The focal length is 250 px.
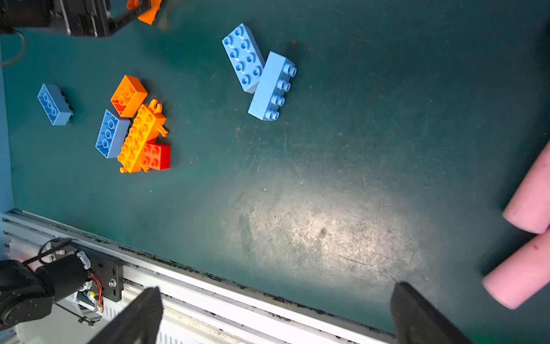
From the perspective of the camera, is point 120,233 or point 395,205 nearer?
point 395,205

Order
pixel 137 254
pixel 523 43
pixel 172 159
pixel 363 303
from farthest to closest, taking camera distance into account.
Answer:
1. pixel 137 254
2. pixel 172 159
3. pixel 363 303
4. pixel 523 43

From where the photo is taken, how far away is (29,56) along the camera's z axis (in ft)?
1.492

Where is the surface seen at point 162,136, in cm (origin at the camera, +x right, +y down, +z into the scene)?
(-16.2, -4.9, 34.7)

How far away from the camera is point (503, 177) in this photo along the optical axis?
218 mm

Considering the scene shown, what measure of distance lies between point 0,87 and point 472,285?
0.856 metres

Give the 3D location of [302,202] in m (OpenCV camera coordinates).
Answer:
(0.031, 0.032, 0.288)

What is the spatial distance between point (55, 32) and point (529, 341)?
1.733ft

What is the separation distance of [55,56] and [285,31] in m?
0.446

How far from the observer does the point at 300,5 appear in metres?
0.259

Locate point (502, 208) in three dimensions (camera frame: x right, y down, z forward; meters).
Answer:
(0.196, 0.029, 0.222)

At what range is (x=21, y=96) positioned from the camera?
0.482 metres

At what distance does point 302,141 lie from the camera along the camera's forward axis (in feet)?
0.913

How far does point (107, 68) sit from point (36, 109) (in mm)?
225

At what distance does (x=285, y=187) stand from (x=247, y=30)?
0.173m

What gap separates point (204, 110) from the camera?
32.1 cm

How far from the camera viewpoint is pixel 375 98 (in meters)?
0.245

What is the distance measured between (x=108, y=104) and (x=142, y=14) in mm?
151

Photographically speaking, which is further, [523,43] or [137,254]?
[137,254]

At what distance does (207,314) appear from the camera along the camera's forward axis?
36.2 cm

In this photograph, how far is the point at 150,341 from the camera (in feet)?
0.291

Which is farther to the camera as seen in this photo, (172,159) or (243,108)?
(172,159)

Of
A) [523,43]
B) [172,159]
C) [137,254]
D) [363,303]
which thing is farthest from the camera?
[137,254]
